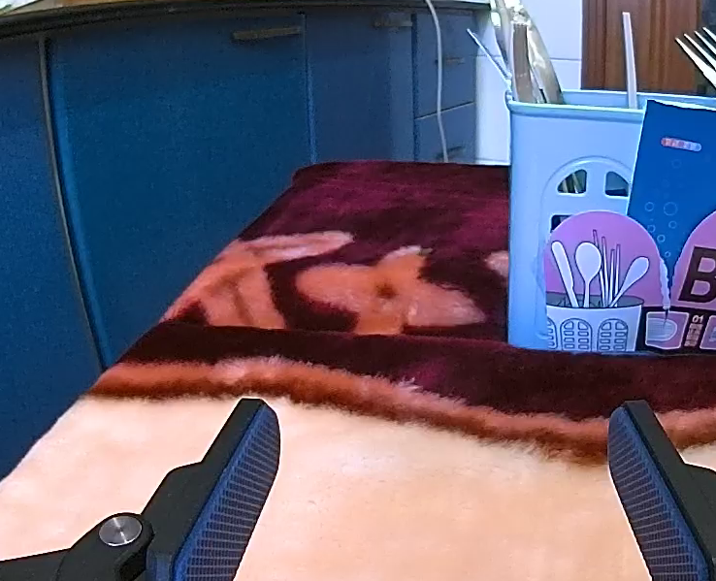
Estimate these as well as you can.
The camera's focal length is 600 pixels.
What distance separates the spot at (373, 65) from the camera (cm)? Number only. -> 108.2
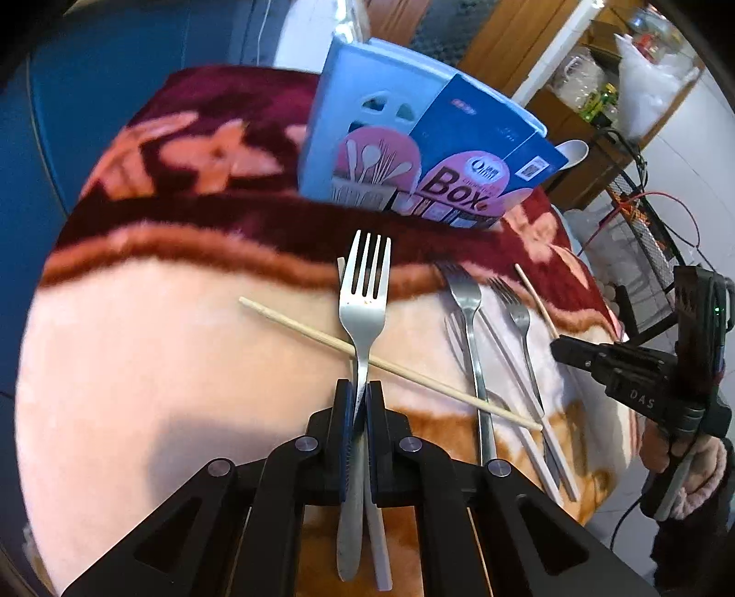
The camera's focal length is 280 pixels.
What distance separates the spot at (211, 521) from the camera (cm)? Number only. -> 4.5
